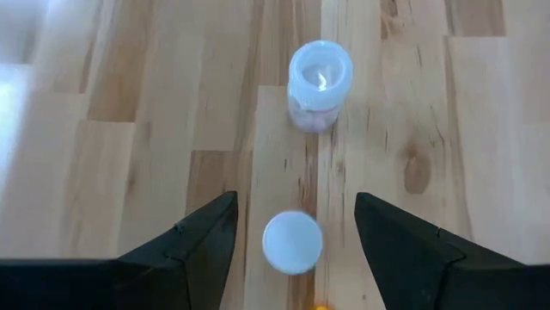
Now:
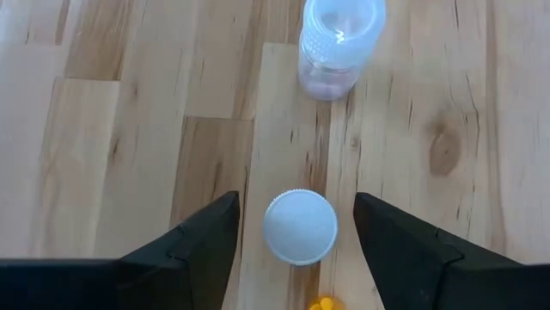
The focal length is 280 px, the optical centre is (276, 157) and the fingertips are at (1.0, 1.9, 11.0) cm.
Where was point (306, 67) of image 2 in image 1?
[294, 108]
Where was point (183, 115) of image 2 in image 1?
[191, 150]
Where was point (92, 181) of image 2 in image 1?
[112, 209]
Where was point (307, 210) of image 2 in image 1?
[298, 228]
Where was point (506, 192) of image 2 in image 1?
[472, 206]
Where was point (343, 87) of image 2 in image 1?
[327, 121]
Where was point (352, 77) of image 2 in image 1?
[334, 113]
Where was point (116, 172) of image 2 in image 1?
[133, 200]
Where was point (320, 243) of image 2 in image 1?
[309, 254]
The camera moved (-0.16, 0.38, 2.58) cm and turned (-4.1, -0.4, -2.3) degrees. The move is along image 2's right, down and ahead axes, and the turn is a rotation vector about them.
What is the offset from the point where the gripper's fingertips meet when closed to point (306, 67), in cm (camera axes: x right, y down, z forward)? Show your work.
In image 1: (294, 108)
Lens distortion: small
Corrected for the turn = (294, 108) rotated by (4.1, 0.4, 2.3) degrees = (299, 88)
Parallax in y = 88 - 67 = 21 px
Pixels from centre = 88 - 157 = -69 px
Depth = (focal length * move down - pixels from centre * move ahead) / parallax = (280 * 0.38 - (-69) * 2.58) / 21 = (106.4 - (-178.02)) / 21 = 284.42 / 21 = 13.5 cm
Right of the camera = (x - centre x) * depth / focal length = (306 - 276) * 13.5 / 280 = 1.4 cm
Down from the camera = (y - centre y) * depth / focal length = (67 - 157) * 13.5 / 280 = -4.3 cm
Offset = (right, down, depth) - fingertips = (1.4, -4.3, 13.5) - (1.0, 1.9, 11.0) = (0.4, -6.2, 2.5) cm
Would the fingertips close on that exact spot? no
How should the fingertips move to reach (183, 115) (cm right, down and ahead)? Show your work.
In image 1: (191, 150)
Lens distortion: small, but there's too little parallax to triangulate reliably
Depth by eye: about 16.8 cm
Right of the camera = (x - centre x) * depth / focal length = (183 - 276) * 16.8 / 280 = -5.6 cm
Down from the camera = (y - centre y) * depth / focal length = (115 - 157) * 16.8 / 280 = -2.5 cm
Offset = (right, down, depth) - fingertips = (-5.6, -2.5, 16.8) - (1.0, 1.9, 11.0) = (-6.6, -4.4, 5.8) cm
Would the fingertips close on that exact spot? no
